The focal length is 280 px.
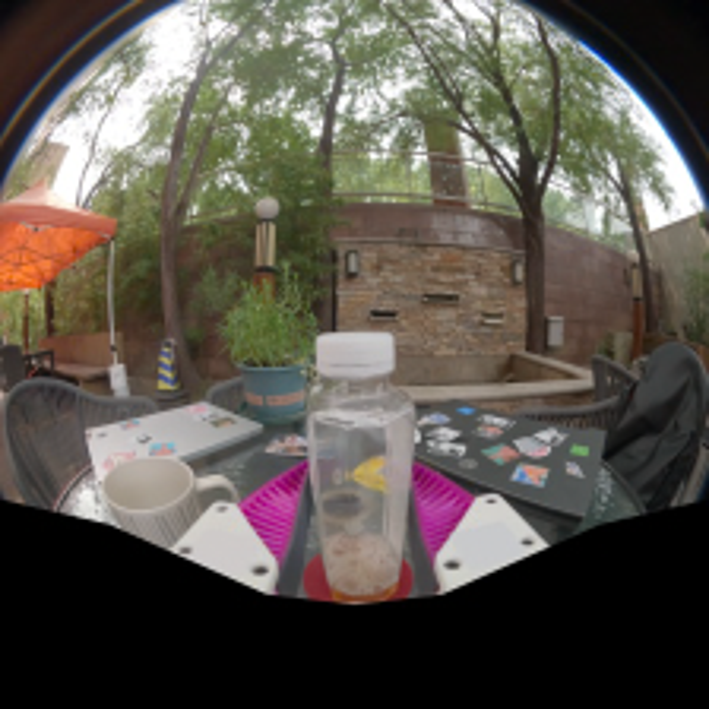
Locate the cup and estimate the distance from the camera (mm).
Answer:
(147,495), 165 mm

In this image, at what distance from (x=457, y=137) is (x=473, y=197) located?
1048mm

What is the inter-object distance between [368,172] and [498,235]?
6.053 ft

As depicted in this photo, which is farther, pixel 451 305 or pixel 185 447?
pixel 451 305

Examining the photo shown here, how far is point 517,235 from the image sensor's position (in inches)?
117.86

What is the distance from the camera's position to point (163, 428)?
0.395 meters

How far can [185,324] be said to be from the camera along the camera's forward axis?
112.73 inches

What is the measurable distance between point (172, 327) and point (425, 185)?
355.5 centimetres

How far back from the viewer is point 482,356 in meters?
3.185

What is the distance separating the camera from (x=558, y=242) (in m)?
2.902

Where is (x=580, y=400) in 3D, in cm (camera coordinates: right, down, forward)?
(176.6, 37.3, 159.7)

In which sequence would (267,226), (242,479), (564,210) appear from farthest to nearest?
(564,210)
(267,226)
(242,479)

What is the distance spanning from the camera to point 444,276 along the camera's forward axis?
3.072 metres

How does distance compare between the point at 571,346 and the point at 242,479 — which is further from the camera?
the point at 571,346

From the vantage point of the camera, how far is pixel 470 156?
9.364 ft

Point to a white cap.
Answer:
(356, 356)

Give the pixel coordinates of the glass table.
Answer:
[223,466]

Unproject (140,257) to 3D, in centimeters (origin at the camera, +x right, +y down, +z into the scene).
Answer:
(-284.2, -125.3, 262.4)

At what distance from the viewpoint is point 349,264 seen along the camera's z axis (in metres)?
3.079

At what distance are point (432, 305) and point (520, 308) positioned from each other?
1.238m
